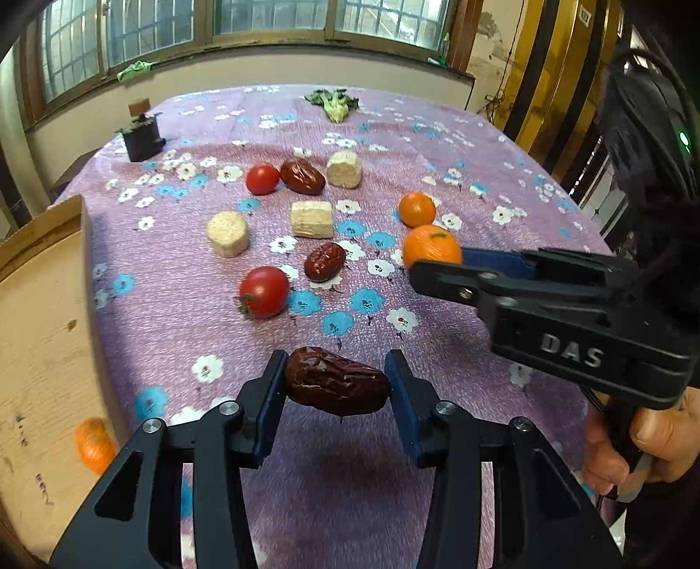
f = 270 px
**Question:** What's the range from the camera to the dark corked bottle located at [142, 135] (inches)? A rough figure will do. Just the number.
**Answer:** 10

**Question:** What's the range from the camera to the wrinkled dark red date located at [336, 387] (inches)? A rough figure will do. Just the number.
**Answer:** 4

**Question:** What's the range from the camera to the surface at [514, 211] (inches)? A rough figure will do. Just the number.
**Answer:** 11

